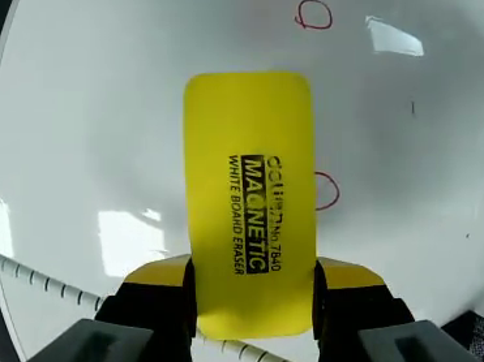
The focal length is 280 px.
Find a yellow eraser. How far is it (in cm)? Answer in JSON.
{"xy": [249, 132], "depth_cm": 9.5}
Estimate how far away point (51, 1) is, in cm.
21.8
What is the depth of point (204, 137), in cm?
9.4
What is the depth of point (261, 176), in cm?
9.3
